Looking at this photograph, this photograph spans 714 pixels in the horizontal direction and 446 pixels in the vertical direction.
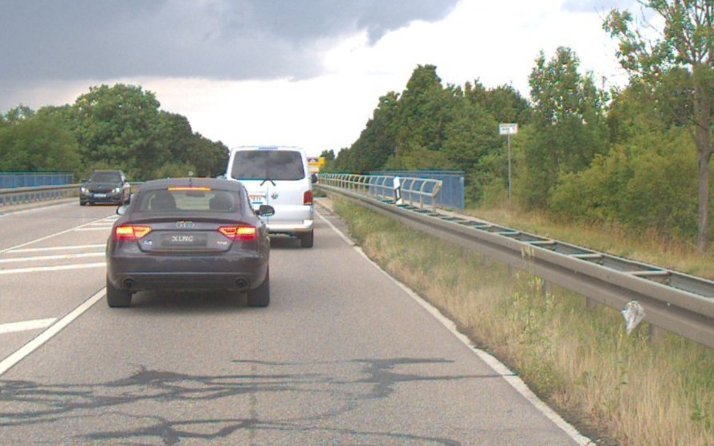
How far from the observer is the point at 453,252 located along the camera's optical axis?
66.7ft

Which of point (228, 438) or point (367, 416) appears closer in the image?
point (228, 438)

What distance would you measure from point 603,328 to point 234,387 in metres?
3.09

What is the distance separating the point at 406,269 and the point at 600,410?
1056cm

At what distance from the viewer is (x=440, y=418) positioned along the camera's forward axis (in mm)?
8279

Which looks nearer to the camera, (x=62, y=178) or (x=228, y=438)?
(x=228, y=438)

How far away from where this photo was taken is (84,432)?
304 inches

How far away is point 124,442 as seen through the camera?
7.45 meters

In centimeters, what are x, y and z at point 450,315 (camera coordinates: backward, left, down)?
(-1374, -97, 92)

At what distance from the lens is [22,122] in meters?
71.1

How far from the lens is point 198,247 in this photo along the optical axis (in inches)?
538

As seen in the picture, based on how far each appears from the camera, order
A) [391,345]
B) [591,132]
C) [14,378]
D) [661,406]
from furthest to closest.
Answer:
[591,132]
[391,345]
[14,378]
[661,406]

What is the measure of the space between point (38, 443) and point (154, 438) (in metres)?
0.68

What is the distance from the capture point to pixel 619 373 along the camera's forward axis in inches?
332

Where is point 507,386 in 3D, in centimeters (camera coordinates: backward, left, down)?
(-944, -108, 111)

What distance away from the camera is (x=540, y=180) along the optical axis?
3649cm

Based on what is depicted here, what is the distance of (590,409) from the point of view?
27.2 feet

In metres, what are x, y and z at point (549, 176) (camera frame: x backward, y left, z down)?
(-36.94, -5.45, -1.26)

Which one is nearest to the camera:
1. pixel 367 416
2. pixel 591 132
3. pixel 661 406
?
pixel 661 406

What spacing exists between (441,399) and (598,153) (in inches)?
960

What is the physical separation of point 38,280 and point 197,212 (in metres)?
5.17

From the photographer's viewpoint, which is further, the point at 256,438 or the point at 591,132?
the point at 591,132

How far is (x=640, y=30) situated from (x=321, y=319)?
1425 centimetres
